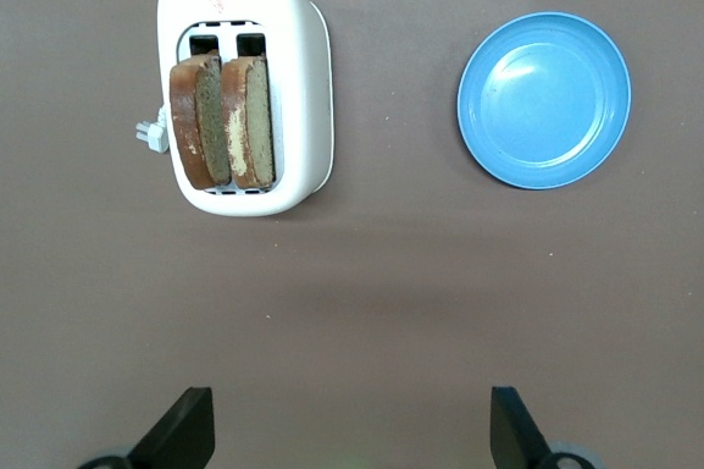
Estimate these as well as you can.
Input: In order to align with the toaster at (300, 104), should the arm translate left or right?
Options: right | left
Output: left
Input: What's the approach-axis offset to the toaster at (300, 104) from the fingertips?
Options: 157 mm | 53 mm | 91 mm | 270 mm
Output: 270 mm
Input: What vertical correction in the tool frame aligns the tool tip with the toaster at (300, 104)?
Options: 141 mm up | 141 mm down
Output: 141 mm up
